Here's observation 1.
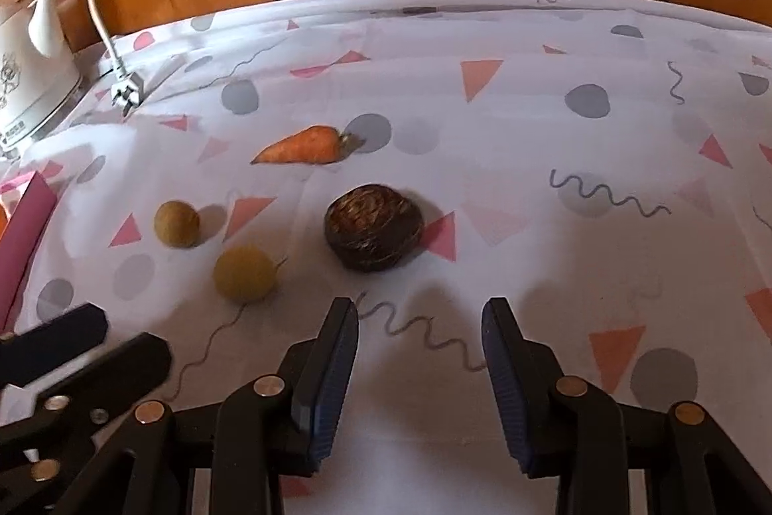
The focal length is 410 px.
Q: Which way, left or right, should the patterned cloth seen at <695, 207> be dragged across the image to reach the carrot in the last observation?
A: left
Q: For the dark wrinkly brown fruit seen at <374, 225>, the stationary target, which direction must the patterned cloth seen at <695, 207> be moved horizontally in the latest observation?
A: left
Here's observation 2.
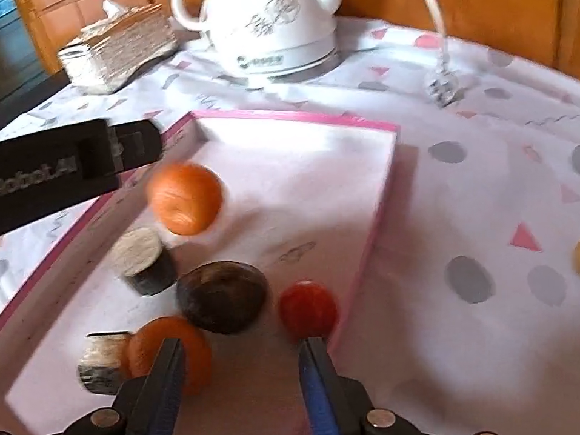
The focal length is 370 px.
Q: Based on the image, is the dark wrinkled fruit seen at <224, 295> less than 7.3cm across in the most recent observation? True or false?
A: true
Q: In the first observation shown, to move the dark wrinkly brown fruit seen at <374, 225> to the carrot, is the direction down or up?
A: up
